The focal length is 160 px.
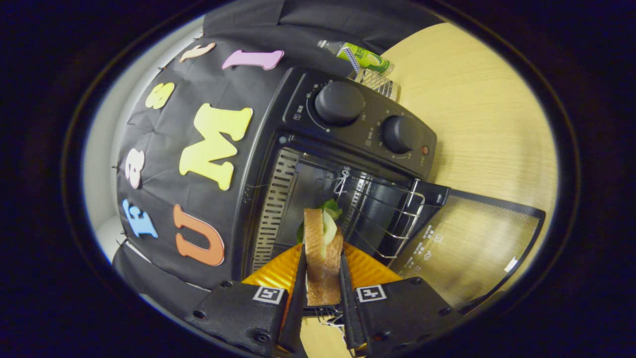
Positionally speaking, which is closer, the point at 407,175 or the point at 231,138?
the point at 407,175

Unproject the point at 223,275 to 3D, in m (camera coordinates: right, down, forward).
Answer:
(-0.483, 0.505, 0.565)

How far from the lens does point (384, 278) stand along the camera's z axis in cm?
7.7

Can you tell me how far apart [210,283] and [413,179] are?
1.015 meters

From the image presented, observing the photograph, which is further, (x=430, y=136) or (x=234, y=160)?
(x=234, y=160)

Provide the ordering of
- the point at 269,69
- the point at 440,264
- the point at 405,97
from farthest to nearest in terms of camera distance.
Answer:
the point at 269,69, the point at 405,97, the point at 440,264

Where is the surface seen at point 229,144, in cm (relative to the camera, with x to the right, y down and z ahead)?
(-34.8, -17.5, 52.6)

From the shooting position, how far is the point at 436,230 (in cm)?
14.9

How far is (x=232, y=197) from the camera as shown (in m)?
0.545

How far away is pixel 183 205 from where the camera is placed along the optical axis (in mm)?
531

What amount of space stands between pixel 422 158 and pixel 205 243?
0.817 m

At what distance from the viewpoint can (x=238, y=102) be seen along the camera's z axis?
1.658ft

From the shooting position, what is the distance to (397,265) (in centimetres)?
18.5

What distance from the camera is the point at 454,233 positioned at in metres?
0.123

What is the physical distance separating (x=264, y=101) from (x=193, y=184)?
1.589ft

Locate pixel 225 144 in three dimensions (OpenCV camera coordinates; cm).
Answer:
(-36.9, -17.7, 52.5)

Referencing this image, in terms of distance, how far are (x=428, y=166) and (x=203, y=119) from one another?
2.580 feet

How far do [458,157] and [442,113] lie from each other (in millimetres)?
89

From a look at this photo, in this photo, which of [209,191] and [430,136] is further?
[209,191]

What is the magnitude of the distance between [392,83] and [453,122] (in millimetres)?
180

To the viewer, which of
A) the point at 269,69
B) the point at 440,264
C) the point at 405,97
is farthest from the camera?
the point at 269,69

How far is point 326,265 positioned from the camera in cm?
10.6

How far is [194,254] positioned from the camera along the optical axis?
21.36 inches
